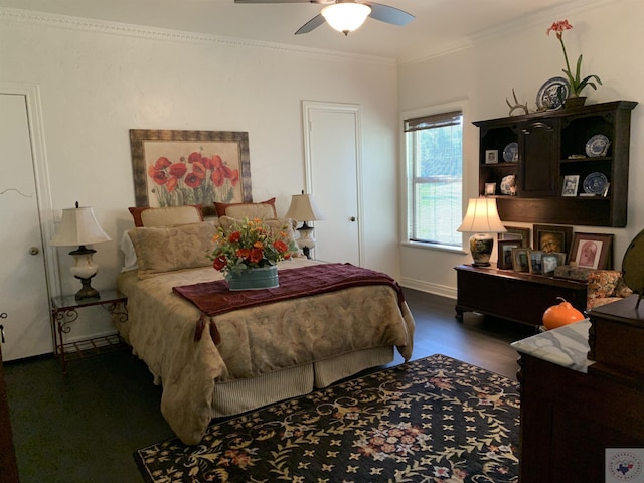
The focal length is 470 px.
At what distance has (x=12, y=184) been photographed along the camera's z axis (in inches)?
146

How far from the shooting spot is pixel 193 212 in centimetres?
427

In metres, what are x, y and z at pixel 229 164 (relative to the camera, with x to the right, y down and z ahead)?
(-0.92, -0.77, 4.66)

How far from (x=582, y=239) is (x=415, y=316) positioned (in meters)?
1.63

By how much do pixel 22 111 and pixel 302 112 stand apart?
2.59 metres

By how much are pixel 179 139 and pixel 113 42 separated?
3.14 feet

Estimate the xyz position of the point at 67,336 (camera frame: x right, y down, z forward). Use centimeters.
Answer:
(-218, 81, 400)

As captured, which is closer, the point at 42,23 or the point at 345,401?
the point at 345,401

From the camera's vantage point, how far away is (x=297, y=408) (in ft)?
9.34

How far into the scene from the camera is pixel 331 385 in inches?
123

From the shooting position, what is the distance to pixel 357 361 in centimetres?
329

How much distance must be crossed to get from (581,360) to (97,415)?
2774 mm

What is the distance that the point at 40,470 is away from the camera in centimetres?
233

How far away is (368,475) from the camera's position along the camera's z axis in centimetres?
217

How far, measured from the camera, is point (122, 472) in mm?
2281

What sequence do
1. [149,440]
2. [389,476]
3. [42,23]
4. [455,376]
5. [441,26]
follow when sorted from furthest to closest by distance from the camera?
[441,26]
[42,23]
[455,376]
[149,440]
[389,476]

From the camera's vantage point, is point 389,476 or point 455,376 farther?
point 455,376

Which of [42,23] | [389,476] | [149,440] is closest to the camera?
[389,476]

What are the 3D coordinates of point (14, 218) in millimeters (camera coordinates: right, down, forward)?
(-2460, -181, 3740)

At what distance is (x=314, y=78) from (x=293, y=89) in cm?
30

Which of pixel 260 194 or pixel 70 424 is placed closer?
pixel 70 424

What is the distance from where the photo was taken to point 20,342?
151 inches

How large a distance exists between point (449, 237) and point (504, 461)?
341cm
